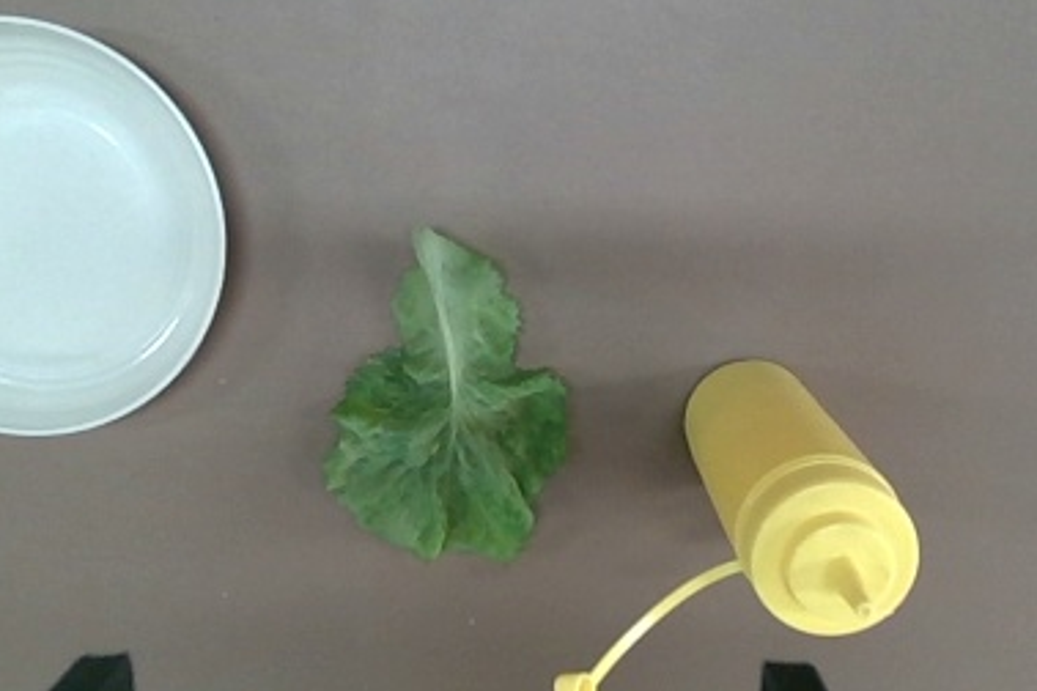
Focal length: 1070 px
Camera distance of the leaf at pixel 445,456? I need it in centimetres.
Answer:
52.8 centimetres
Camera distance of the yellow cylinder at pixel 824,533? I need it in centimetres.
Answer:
37.2 centimetres
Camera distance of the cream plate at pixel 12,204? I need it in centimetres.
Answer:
51.3 centimetres
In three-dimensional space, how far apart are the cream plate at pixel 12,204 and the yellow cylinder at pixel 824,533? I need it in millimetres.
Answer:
403 millimetres
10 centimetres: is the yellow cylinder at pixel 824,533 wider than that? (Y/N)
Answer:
N
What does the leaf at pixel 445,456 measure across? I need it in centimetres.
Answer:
11.1 centimetres
